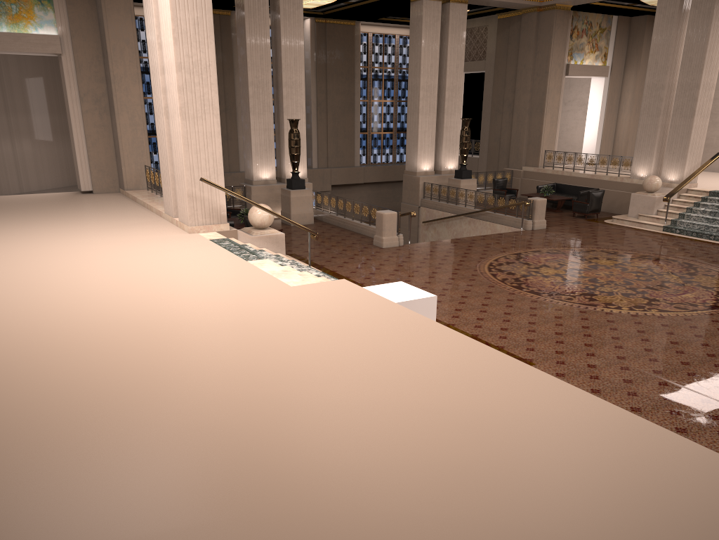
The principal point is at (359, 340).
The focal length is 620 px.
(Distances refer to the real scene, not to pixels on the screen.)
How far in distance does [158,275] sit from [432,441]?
17.8ft

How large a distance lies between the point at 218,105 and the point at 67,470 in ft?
27.3

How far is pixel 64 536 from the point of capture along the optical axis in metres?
3.24

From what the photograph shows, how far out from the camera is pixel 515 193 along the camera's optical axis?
69.9ft

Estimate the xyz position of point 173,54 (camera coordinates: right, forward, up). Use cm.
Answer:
(-300, 999, 462)

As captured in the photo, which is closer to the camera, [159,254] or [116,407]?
[116,407]

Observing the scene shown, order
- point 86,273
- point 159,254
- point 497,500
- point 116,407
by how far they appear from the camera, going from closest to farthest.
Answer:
point 497,500 → point 116,407 → point 86,273 → point 159,254

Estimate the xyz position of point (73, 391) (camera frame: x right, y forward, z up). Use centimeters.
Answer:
(-226, 488, -40)

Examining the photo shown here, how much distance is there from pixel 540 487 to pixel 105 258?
761 cm

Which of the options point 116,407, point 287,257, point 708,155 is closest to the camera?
point 116,407

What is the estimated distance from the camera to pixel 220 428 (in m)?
4.34

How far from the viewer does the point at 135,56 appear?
1479cm

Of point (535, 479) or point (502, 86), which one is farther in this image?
point (502, 86)

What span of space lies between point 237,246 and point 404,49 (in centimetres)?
2082

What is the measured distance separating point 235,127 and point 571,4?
41.5 ft

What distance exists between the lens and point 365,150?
2765 cm

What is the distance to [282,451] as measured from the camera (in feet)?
13.3

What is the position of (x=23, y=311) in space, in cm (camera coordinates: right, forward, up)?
(-369, 679, 33)

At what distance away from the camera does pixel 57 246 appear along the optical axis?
994 centimetres

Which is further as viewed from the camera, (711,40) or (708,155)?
(708,155)

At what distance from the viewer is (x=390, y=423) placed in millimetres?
4421

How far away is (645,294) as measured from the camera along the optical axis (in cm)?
1102

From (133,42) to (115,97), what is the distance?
1.33 meters
